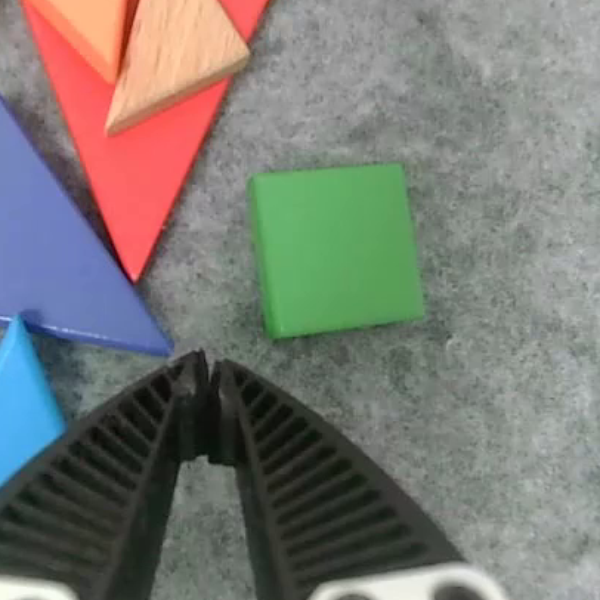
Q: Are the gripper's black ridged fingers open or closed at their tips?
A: Closed at the tips
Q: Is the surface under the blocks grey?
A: Yes, it is grey.
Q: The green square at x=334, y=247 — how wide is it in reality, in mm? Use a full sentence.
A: Side to side, the width of the green square at x=334, y=247 is about 35mm.
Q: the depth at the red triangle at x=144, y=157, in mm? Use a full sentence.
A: The depth of the red triangle at x=144, y=157 is 140mm.
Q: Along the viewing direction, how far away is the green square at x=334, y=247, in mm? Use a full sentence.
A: From the viewpoint of this photo, the green square at x=334, y=247 is 139mm away.
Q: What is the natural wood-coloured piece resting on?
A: It is resting on the red triangle.
